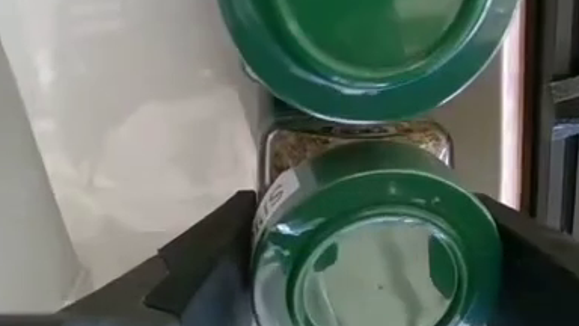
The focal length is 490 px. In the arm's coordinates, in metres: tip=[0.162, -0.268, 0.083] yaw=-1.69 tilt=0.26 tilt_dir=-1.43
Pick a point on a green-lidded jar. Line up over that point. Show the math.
Green-lidded jar: pixel (374, 266)
Spot straight below the gripper: (366, 212)
Error right in the picture ≈ -0.007 m
Error up in the picture ≈ 0.003 m
Picture right, in the arm's axes = (cos(yaw), sin(yaw)) = (cos(-1.69), sin(-1.69)) = (-0.119, -0.993)
Picture up, in the arm's axes = (-sin(yaw), cos(yaw)) = (0.993, -0.119)
Move = error right × picture right + error up × picture up = -0.007 × (-0.119, -0.993) + 0.003 × (0.993, -0.119) = (0.004, 0.007) m
Goal = tip + move = (0.162, -0.268) + (0.004, 0.007) = (0.166, -0.261) m
Length of the move = √(0.004² + 0.007²) = 0.008 m
Lined up before moving (within 0.02 m)? 0.008 < 0.02, so yes
